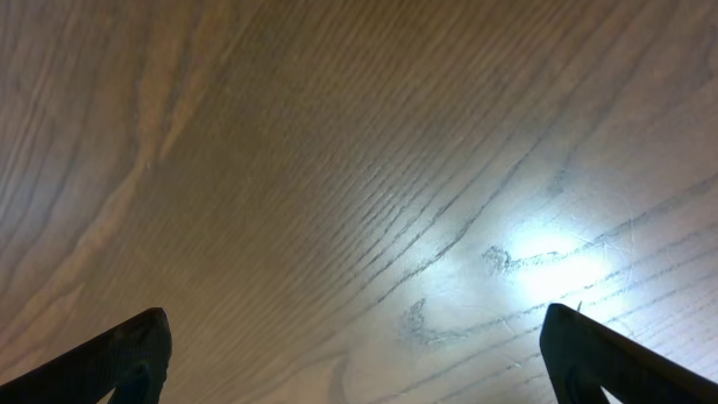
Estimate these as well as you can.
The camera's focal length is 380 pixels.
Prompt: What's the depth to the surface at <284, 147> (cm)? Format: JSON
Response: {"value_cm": 21.5}

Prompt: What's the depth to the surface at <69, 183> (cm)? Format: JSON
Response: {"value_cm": 25.5}

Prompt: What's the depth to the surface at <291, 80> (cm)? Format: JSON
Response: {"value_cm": 20.0}

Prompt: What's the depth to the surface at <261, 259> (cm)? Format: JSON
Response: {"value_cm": 25.0}

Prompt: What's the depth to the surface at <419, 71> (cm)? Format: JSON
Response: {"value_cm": 18.7}

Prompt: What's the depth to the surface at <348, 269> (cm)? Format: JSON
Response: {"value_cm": 24.1}

